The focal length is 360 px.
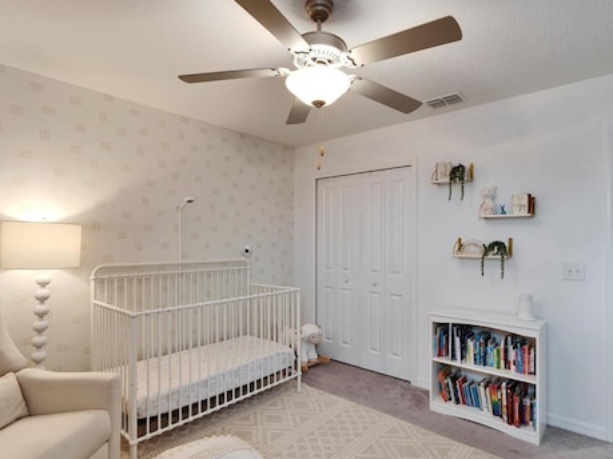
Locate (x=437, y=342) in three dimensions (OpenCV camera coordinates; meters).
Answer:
(1.06, 0.91, 2.82)

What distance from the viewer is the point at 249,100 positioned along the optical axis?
9.56ft

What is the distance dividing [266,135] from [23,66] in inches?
76.3

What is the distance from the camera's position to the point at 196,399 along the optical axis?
2.57 meters

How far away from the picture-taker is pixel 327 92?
158 centimetres

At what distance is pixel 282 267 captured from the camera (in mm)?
4236

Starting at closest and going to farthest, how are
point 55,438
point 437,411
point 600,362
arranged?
point 55,438, point 600,362, point 437,411

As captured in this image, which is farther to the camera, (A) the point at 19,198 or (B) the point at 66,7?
(A) the point at 19,198

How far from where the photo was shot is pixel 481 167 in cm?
286

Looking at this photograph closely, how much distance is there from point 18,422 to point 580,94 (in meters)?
3.84

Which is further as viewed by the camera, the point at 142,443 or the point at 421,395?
the point at 421,395

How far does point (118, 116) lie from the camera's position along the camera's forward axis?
3.01 m

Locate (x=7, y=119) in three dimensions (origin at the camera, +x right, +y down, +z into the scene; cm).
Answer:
(-191, -71, 254)

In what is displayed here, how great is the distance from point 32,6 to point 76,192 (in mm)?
1294

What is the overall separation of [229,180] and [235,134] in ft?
1.58

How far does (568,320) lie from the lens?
94.4 inches

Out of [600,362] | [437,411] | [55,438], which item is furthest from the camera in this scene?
[437,411]

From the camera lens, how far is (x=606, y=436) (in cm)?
220

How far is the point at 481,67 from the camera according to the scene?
2.23m

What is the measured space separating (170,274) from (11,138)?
1409mm

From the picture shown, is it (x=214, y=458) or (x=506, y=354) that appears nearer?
(x=214, y=458)

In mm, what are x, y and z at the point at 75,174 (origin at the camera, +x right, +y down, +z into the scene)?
(-1660, -400, 2811)

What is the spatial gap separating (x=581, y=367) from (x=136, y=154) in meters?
3.72
